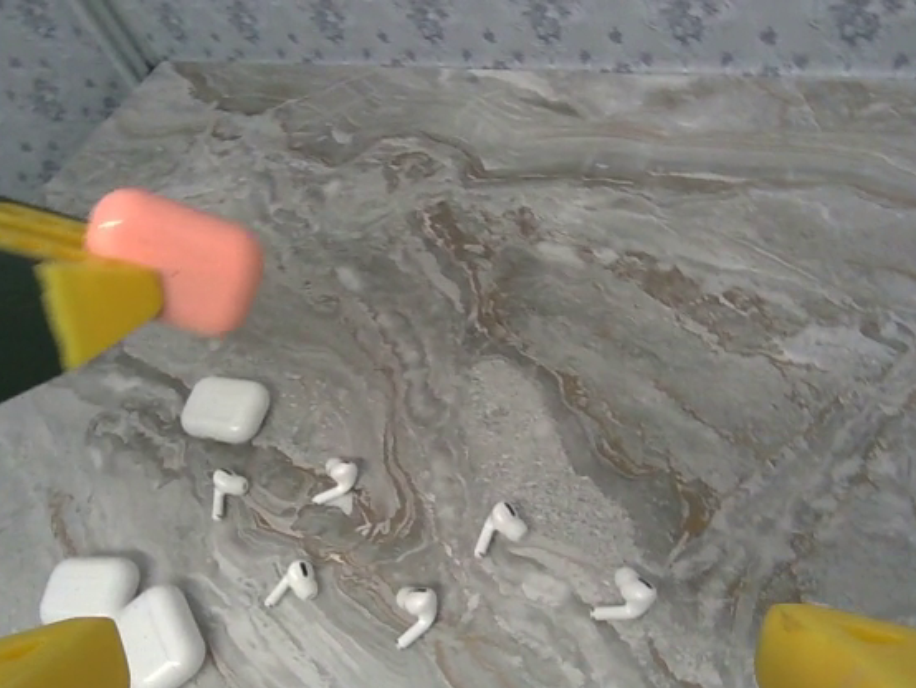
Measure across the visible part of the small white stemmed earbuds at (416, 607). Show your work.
True size ~ 2.6 cm
Edges: (416, 587), (416, 639)
Size in the image = 639 - 587 = 52 px
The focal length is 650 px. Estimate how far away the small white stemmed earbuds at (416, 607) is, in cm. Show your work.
Distance = focal length * true size / size in the image = 650 * 2.6 / 52 = 32.5 cm
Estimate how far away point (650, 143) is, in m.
0.474
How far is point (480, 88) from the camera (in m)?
0.567
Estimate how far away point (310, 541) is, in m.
0.380
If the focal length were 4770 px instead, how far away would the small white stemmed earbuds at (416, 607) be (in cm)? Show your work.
Distance = focal length * true size / size in the image = 4770 * 2.6 / 52 = 238.5 cm
